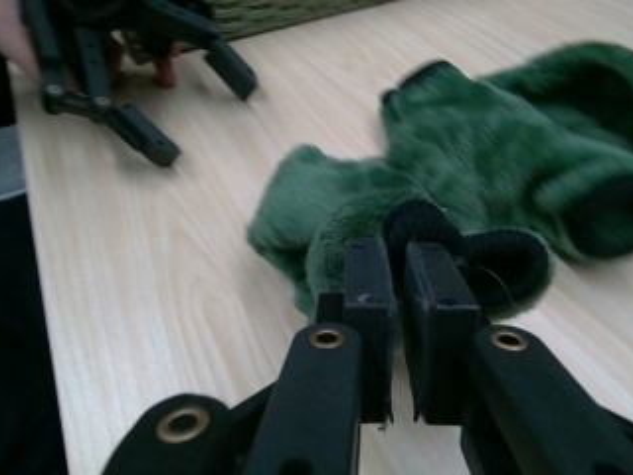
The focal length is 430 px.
Tell me: the green garment at (525,149) or the spot at pixel (10,303), which is nearer the camera? Reply in plain English.
Answer:
Pretty sure it's the green garment at (525,149).
Length of the straight line joining the green garment at (525,149) and the spot at pixel (485,115)? Reply in plain English.
Answer:
roughly 31 millimetres
dist the spot at pixel (268,311) to the spot at pixel (313,135)? Reply in plain English.
Answer:
My estimate is 135 millimetres.
Judging from the image, how far is the spot at pixel (192,232) from the spot at pixel (602,157)? Reply in plain English.
Answer:
I'd say 209 millimetres.
closer one? the spot at pixel (602,157) / the spot at pixel (192,232)
Reply in plain English.
Answer:
The spot at pixel (602,157), by the look of it.
What's the range from the camera to the spot at pixel (268,311)? Reply in plain English.
Answer:
Around 209 millimetres.
Depth of the spot at pixel (485,115) from the viewer? Reply in plain English.
Answer:
Close to 218 millimetres.
Depth reading at the spot at pixel (313,135)? Reply in plain English.
Answer:
Somewhere near 292 millimetres.
